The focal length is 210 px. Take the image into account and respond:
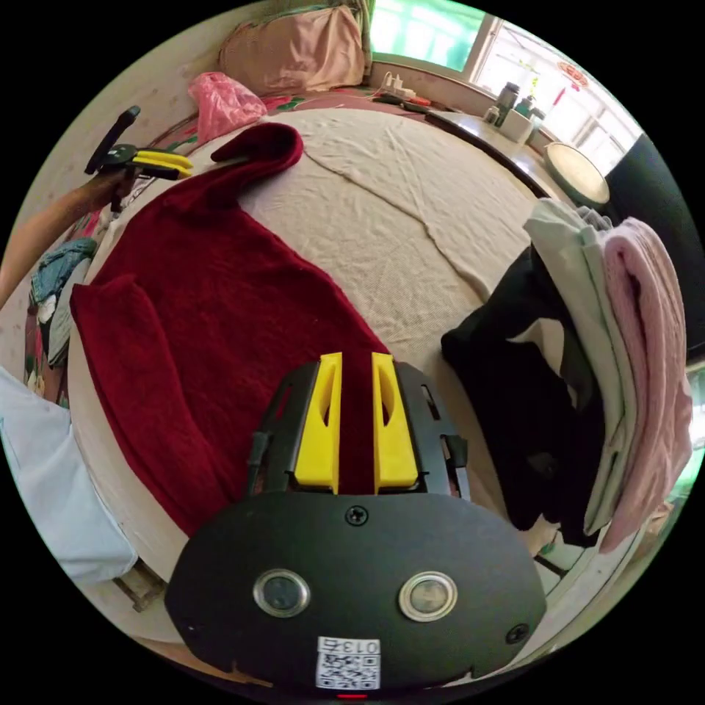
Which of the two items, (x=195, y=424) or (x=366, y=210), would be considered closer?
(x=195, y=424)

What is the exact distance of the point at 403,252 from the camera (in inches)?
10.44

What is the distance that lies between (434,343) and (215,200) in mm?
403

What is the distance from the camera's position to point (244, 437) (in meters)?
0.20

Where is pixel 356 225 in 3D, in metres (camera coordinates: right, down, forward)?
(0.003, -0.197, 0.268)

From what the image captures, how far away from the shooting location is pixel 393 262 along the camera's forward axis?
0.26m

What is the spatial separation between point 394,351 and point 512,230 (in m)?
0.38

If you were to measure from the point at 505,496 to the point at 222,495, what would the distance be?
1.260 ft

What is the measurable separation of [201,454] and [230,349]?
0.419ft

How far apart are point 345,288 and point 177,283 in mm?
251

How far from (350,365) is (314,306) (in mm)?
79

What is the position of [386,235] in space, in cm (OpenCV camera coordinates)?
(4.7, -18.0, 26.8)

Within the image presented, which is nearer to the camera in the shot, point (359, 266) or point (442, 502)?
point (442, 502)

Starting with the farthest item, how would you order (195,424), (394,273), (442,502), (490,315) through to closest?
(394,273) → (195,424) → (490,315) → (442,502)

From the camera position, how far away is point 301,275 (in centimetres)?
23.0

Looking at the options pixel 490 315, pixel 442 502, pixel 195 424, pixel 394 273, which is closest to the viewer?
pixel 442 502

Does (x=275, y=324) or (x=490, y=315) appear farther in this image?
(x=275, y=324)

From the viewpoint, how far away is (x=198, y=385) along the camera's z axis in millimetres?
207

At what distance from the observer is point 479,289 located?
0.27m

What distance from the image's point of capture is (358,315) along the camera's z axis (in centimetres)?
23.2

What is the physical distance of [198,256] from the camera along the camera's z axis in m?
0.23

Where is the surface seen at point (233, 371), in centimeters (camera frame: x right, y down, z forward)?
(-13.9, 1.4, 21.3)

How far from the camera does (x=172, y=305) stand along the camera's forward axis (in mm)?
219
